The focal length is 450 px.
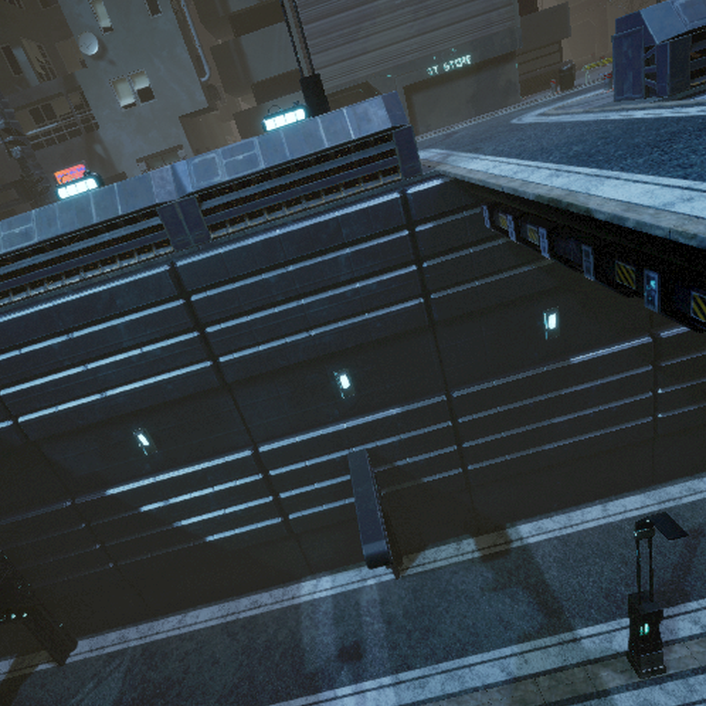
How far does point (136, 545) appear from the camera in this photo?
14.8 meters

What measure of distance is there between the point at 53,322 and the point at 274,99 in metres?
16.2

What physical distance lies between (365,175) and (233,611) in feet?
49.1

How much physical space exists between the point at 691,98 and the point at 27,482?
2060 cm

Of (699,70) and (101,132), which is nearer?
(699,70)

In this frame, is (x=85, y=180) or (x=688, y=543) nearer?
(x=85, y=180)

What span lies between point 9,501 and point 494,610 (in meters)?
15.0

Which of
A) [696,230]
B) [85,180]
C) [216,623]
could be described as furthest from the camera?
[216,623]

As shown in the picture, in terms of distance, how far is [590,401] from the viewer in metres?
14.2

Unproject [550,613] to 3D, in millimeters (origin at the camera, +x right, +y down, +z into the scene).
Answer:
(5511, 7265, 13658)

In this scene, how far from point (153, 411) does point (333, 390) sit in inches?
206

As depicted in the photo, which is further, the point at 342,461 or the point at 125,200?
the point at 342,461

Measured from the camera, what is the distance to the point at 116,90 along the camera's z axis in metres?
19.4

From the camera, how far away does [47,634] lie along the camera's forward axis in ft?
50.9

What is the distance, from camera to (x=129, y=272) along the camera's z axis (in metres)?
11.2

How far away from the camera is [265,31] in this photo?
20286 mm

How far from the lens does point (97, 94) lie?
19322 mm

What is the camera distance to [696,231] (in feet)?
13.5

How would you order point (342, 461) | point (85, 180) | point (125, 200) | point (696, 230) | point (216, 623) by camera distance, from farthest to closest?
point (216, 623), point (342, 461), point (85, 180), point (125, 200), point (696, 230)

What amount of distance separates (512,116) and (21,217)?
16390 mm

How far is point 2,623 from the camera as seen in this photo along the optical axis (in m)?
13.9

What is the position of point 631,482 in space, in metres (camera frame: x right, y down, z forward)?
(9.26, 4.27, 16.12)

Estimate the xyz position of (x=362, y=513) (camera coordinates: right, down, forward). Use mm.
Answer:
(198, 4046, 11840)
